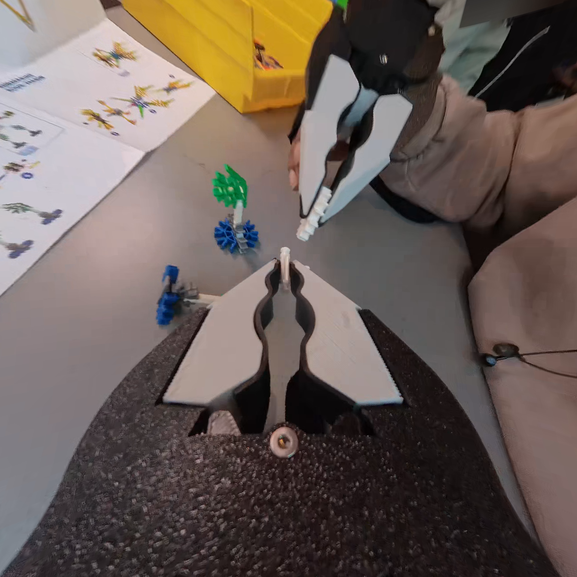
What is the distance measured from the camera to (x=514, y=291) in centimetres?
23.9

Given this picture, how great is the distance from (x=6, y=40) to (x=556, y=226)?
54.9 centimetres

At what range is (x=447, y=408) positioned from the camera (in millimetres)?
63

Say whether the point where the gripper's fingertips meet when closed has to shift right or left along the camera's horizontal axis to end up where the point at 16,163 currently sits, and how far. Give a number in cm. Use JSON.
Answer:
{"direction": "left", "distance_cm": 21.0}

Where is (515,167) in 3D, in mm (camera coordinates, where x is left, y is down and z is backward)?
(-274, -146, -293)

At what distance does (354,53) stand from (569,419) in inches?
11.93

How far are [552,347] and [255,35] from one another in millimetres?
622

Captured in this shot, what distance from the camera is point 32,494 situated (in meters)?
0.111

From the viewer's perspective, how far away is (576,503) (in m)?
0.163

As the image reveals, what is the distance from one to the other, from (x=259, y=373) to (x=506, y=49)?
1280mm

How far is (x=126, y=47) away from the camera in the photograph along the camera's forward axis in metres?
0.302

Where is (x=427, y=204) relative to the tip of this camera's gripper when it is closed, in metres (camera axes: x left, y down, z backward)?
(-0.179, -0.093, -0.158)

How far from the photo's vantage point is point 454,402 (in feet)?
0.210

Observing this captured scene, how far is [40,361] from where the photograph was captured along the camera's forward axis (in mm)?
134

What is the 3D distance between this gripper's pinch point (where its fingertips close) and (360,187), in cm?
7.5

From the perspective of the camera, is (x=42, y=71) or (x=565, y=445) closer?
(x=565, y=445)

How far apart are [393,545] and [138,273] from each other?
19.3cm

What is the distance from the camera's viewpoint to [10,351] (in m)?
0.132

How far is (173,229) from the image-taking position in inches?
8.00

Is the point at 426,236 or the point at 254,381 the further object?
the point at 426,236

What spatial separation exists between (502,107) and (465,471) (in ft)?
4.075

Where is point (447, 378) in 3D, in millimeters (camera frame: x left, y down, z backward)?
(-141, 80, -216)

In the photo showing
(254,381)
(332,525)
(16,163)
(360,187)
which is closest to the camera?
(332,525)

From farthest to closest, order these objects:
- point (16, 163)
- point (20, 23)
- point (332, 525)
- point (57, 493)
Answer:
point (20, 23) > point (16, 163) > point (57, 493) > point (332, 525)

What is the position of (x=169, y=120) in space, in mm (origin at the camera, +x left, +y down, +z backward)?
(133, -187, -270)

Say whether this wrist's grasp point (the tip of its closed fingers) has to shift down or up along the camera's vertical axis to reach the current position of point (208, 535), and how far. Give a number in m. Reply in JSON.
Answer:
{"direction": "down", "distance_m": 0.055}

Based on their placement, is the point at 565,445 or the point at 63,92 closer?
the point at 565,445
